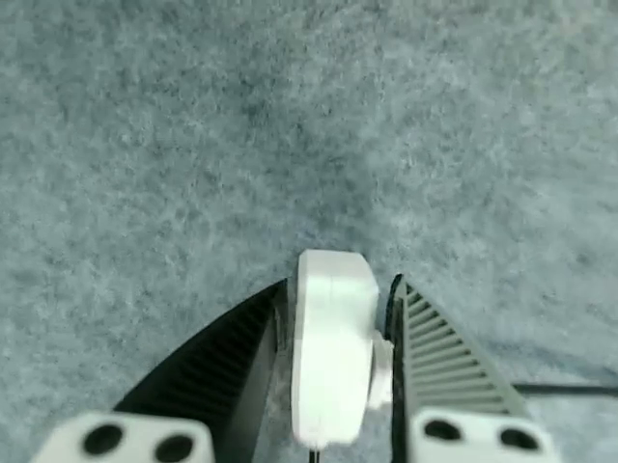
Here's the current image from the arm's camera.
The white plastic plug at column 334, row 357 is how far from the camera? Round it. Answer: about 11 cm
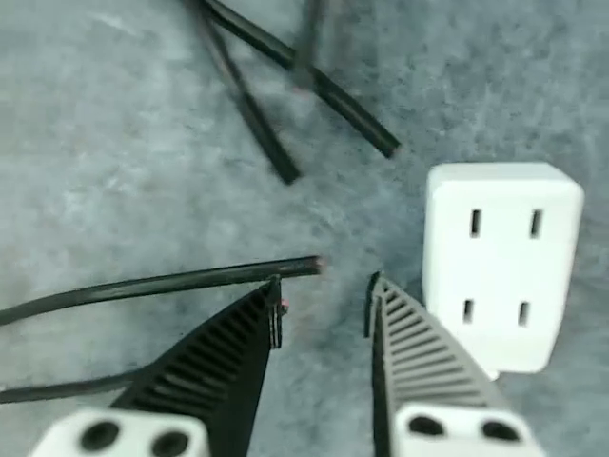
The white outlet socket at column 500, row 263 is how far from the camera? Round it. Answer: about 10 cm
